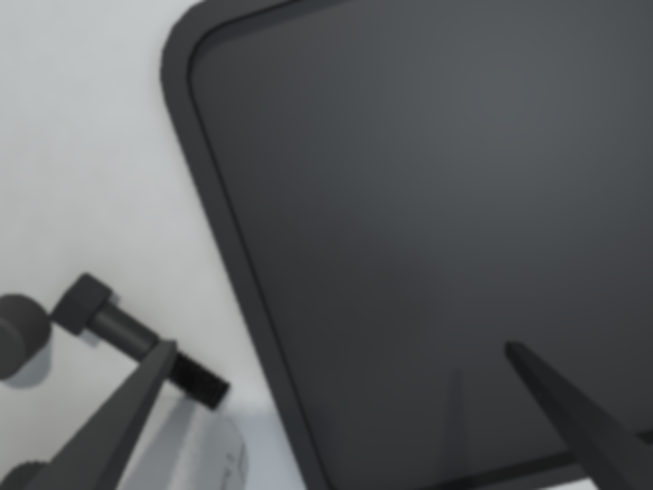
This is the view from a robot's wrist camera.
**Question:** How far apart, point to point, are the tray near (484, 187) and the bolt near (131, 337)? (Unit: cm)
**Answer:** About 12.4 cm

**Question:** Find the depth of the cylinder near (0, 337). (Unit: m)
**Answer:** About 0.166 m

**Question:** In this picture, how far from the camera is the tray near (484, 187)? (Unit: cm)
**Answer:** About 17.6 cm

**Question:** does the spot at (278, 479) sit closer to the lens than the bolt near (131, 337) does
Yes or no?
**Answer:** No

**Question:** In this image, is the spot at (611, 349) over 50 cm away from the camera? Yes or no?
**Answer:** No

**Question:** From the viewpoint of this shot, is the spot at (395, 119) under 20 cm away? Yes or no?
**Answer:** Yes

